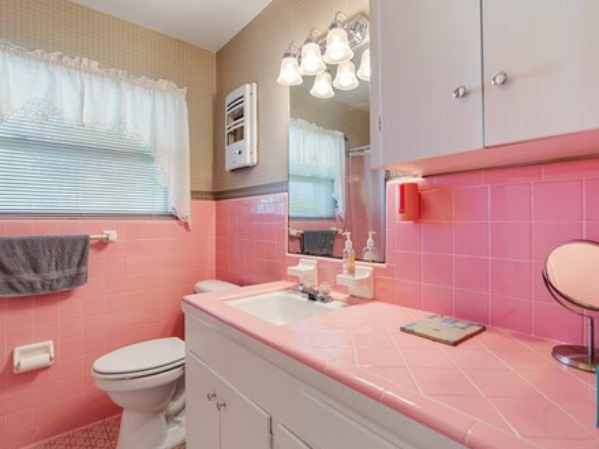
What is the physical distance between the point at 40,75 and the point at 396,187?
193 cm

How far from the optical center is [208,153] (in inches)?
93.2

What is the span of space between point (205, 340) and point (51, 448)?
1.31 meters

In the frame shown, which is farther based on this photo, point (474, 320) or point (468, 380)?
point (474, 320)

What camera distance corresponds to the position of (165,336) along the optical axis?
84.6 inches

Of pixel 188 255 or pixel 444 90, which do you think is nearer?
pixel 444 90

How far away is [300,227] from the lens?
5.53 feet

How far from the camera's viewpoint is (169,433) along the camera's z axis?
1.74 m

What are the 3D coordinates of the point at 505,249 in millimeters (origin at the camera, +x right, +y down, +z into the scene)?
(610, 73, 933)

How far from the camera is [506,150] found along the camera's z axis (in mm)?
771

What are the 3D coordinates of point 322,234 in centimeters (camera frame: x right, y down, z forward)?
(12, 5, 157)

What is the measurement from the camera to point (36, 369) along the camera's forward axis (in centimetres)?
172

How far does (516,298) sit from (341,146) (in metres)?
0.89

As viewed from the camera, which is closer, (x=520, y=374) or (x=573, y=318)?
(x=520, y=374)

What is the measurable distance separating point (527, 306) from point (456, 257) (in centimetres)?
23

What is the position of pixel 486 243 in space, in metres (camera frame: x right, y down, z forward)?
(0.58, 0.06, 0.97)

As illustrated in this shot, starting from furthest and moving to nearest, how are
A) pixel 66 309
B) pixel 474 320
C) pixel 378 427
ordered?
pixel 66 309, pixel 474 320, pixel 378 427

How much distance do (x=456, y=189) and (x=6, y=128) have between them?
7.02ft

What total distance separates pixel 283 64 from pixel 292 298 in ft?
3.72

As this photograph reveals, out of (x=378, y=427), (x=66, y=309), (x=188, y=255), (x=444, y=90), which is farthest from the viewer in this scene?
(x=188, y=255)

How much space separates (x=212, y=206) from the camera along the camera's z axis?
2382 mm

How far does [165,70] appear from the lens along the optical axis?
2.15 metres

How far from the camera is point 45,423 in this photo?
1752 mm
